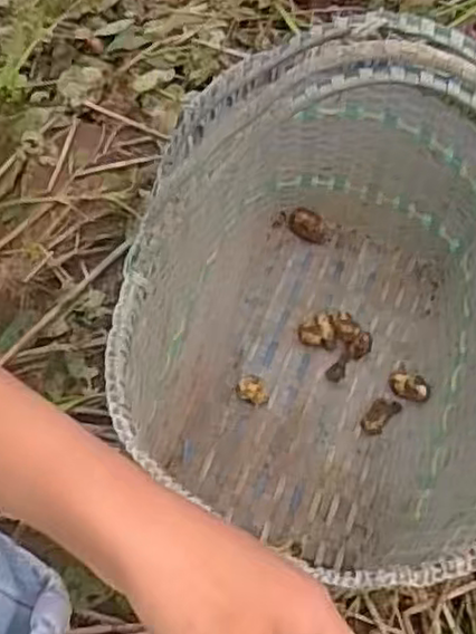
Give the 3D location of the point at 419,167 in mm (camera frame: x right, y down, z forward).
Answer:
(139, -114, 571)

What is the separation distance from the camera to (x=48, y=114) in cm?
76.3

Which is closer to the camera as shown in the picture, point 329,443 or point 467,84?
point 467,84

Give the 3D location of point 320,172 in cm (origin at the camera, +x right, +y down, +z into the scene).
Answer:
(6.7, -11.7, 60.7)

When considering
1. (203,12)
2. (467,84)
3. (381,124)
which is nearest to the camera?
(467,84)

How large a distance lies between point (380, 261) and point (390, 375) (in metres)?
0.108

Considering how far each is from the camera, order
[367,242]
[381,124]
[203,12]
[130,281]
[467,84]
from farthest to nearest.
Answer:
[203,12], [367,242], [381,124], [130,281], [467,84]

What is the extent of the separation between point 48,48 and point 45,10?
0.217 feet

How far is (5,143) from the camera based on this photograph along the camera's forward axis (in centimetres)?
74.6

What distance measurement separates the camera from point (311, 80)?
1.099 ft

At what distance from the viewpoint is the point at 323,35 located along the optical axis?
0.343m

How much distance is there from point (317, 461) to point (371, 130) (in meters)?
0.249

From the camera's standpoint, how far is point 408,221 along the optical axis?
614mm

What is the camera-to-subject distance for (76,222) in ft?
2.104

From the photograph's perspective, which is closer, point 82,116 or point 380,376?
point 380,376

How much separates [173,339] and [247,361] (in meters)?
0.068

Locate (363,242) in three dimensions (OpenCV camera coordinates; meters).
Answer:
(0.107, -0.063, 0.635)

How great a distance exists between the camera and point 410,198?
1.956ft

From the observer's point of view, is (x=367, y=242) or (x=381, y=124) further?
(x=367, y=242)

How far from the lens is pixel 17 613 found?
299 millimetres

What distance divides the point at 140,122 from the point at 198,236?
22.8cm

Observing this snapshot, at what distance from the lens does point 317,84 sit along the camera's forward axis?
334 mm

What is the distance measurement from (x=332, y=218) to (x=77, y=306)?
223 millimetres
